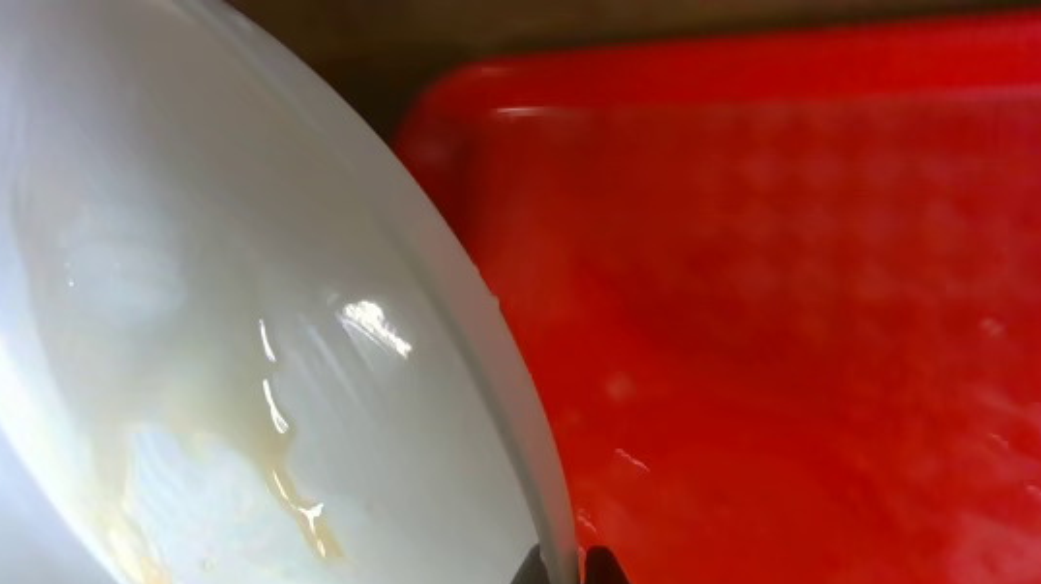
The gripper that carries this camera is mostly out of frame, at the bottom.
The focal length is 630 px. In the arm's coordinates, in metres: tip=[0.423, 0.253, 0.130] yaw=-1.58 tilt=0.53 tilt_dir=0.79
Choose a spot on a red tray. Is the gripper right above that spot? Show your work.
Red tray: pixel (827, 238)
Going straight down, the gripper lands at: (721, 424)
Offset right in the image ≈ 0.032 m
Offset up in the image ≈ 0.062 m
Image right, in the arm's axes = (cos(yaw), sin(yaw)) = (cos(-1.58), sin(-1.58)) = (-0.009, -1.000)
Image up, in the arm's axes = (-sin(yaw), cos(yaw)) = (1.000, -0.009)
Move = offset right × image right + offset up × image up = 0.032 × (-0.009, -1.000) + 0.062 × (1.000, -0.009) = (0.062, -0.033) m
Target = tip + move = (0.423, 0.253) + (0.062, -0.033) = (0.485, 0.220) m
Distance to move = √(0.062² + (-0.033)²) = 0.070 m
Lined up (within 0.02 m)? 0.070 ≥ 0.02, so no
